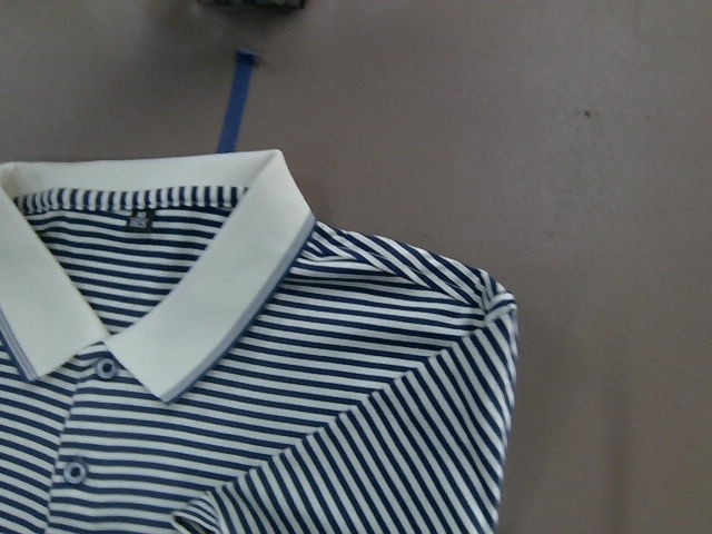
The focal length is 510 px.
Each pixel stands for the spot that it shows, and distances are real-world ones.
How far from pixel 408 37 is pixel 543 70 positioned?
74 mm

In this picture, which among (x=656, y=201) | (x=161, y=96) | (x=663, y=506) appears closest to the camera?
(x=663, y=506)

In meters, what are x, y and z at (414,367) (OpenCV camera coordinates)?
(0.027, 0.048, 0.240)

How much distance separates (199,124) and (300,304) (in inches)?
4.56

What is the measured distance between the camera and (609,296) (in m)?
0.245

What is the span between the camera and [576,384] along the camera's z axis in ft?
0.782

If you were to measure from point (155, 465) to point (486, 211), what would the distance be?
0.666ft

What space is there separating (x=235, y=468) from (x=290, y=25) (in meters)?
0.236

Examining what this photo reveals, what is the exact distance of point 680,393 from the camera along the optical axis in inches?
9.20

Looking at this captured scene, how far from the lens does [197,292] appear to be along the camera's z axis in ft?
0.839

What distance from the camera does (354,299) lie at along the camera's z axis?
255 mm

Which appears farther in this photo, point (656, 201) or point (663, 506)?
point (656, 201)

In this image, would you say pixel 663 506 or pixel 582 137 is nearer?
pixel 663 506

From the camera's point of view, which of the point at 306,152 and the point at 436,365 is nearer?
the point at 436,365

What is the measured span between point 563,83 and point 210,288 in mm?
211

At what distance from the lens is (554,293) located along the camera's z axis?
0.814 feet

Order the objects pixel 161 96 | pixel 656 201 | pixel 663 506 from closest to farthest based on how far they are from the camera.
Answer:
pixel 663 506
pixel 656 201
pixel 161 96

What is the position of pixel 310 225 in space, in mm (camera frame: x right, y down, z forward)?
(-23, -20, 257)

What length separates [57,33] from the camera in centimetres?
30.0

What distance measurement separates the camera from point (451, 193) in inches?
10.35

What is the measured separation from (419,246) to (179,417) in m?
0.144

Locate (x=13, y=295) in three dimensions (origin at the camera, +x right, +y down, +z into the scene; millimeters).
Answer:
(-176, 15, 263)

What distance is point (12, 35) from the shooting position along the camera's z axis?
30.2 centimetres
